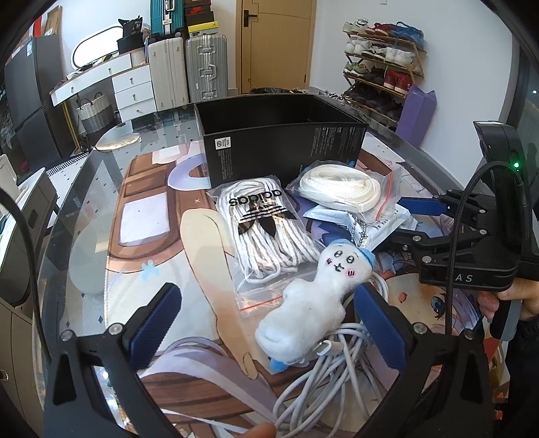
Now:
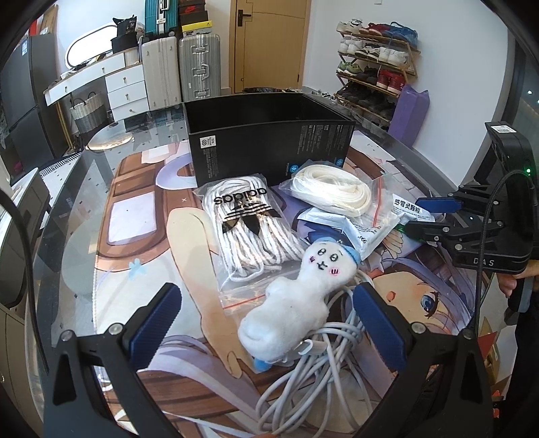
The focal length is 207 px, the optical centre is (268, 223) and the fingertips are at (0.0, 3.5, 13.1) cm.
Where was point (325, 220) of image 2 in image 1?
[329, 217]
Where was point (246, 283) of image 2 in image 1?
[262, 285]
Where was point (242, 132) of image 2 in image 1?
[256, 134]
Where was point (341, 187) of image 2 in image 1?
[347, 183]
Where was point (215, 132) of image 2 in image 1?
[230, 134]
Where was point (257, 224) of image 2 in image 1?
[273, 226]
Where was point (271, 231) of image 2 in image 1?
[286, 233]
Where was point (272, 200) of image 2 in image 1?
[287, 202]
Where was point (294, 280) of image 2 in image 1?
[311, 282]
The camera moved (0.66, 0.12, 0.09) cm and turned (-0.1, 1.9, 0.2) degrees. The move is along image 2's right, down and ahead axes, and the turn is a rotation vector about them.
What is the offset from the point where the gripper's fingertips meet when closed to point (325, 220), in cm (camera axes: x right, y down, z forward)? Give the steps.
Same point in image 1: (329, 217)
Lens distortion: small
With the camera's turn undone = (329, 217) rotated by (0.1, -1.9, -0.2) degrees = (322, 216)
Parallax in y = 216 - 220 = -4 px, too small to triangulate
Depth ≈ 18.1 cm
Right of the camera = (x - centre x) × depth / focal length = (325 - 268) × 18.1 / 207 = 5.0 cm
Down from the camera = (y - centre y) × depth / focal length = (220 - 223) × 18.1 / 207 = -0.3 cm
Offset = (right, down, depth) - fingertips = (5.0, -0.3, 18.1) - (0.0, 3.5, 13.1) = (5.0, -3.8, 5.0) cm
Would closing now pinch that exact spot? no
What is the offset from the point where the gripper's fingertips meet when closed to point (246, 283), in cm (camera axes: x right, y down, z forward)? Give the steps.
Same point in image 1: (262, 285)
Lens distortion: small
With the camera's turn undone = (262, 285) rotated by (0.1, -1.9, -0.2) degrees = (255, 285)
Parallax in x = 255 - 246 = 9 px, too small to triangulate
Depth ≈ 13.9 cm
Right of the camera ≈ -1.5 cm
Down from the camera ≈ 4.2 cm
Offset = (right, down, depth) - fingertips = (-1.5, 4.2, 13.9) - (0.0, 3.5, 13.1) = (-1.5, 0.7, 0.8) cm
Would closing now pinch that exact spot? maybe
